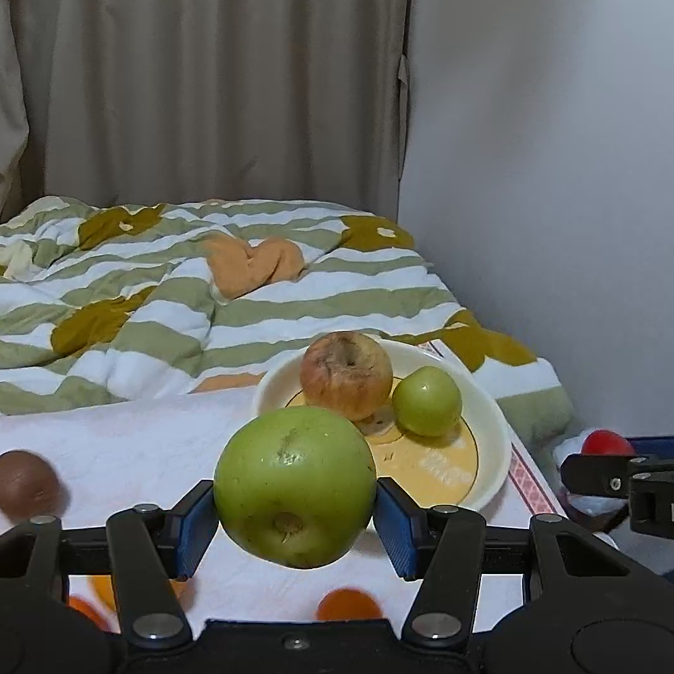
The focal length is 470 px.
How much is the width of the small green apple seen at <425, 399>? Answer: Around 5.5 cm across.
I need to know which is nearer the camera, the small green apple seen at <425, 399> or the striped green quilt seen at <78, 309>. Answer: That would be the small green apple.
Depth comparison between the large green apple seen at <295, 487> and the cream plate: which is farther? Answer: The cream plate, it's more distant.
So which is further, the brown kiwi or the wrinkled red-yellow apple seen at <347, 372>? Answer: It's the wrinkled red-yellow apple.
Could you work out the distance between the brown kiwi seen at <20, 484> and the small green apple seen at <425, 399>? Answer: Roughly 30.0 cm.
